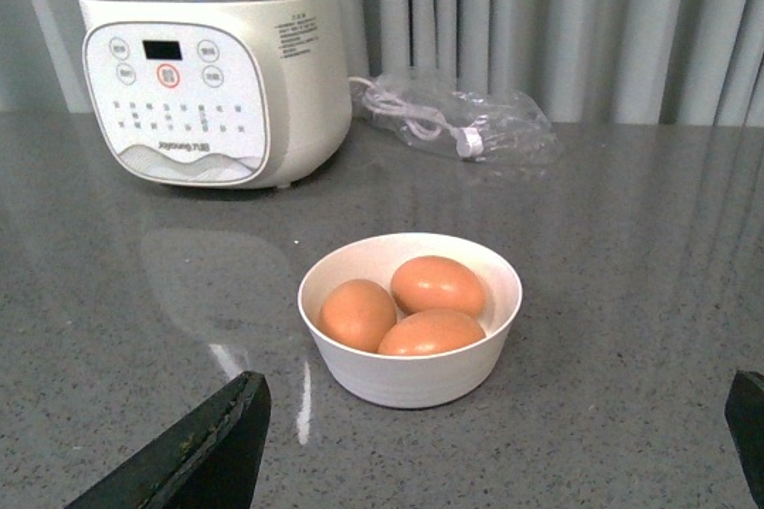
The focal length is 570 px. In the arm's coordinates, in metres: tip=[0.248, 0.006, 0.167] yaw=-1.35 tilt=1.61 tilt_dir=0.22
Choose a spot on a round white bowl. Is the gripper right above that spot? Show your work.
Round white bowl: at (408, 370)
Where the gripper would land: below the image
Error right in the image ≈ -0.025 m
Error up in the image ≈ 0.130 m
Image right, in the arm's axes = (cos(yaw), sin(yaw)) = (cos(-1.35), sin(-1.35)) = (0.219, -0.976)
Image up, in the arm's axes = (-sin(yaw), cos(yaw)) = (0.976, 0.219)
Move = error right × image right + error up × image up = -0.025 × (0.219, -0.976) + 0.130 × (0.976, 0.219) = (0.121, 0.053) m
New position = tip + move = (0.248, 0.006) + (0.121, 0.053) = (0.369, 0.059) m
Distance to move = √(0.121² + 0.053²) = 0.132 m
Lined up (within 0.02 m)? 0.132 ≥ 0.02, so no
